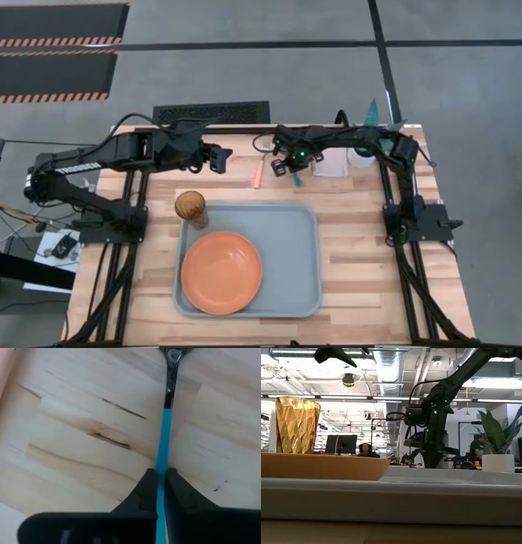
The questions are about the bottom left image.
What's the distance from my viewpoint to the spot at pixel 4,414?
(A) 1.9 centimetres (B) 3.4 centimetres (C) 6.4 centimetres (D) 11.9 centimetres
(D) 11.9 centimetres
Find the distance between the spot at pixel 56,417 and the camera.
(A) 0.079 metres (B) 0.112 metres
(B) 0.112 metres
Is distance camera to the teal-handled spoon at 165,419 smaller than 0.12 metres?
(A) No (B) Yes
(B) Yes
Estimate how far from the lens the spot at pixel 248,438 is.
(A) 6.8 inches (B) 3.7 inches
(B) 3.7 inches
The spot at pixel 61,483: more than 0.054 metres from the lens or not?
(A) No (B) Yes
(B) Yes
